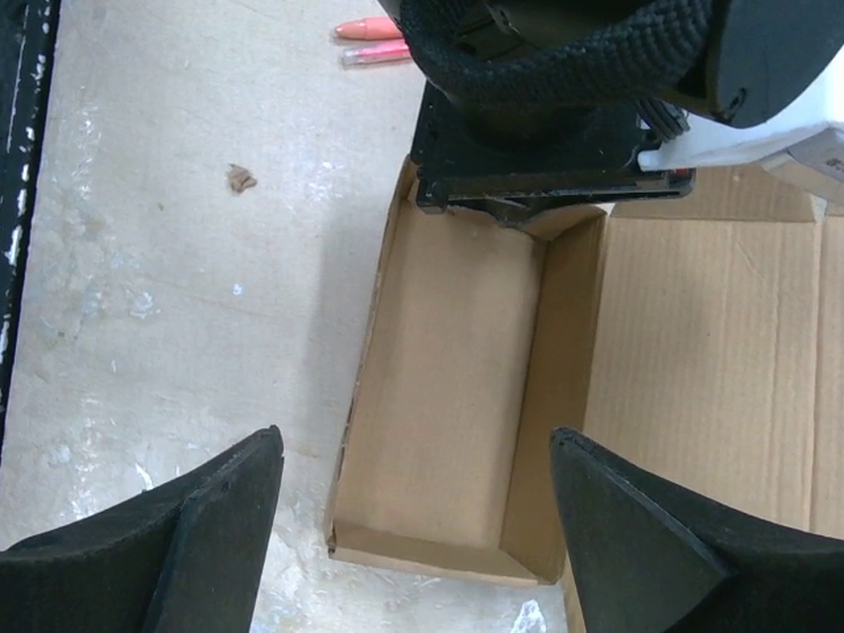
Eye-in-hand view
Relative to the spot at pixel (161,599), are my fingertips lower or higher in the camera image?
The fingertips are higher in the camera image.
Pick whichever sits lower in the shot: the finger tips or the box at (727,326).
In the shot, the finger tips appear lower than the box at (727,326).
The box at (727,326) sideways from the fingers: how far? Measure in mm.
I'd say 134mm to the right.
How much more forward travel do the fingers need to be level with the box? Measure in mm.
About 87mm, forward only.
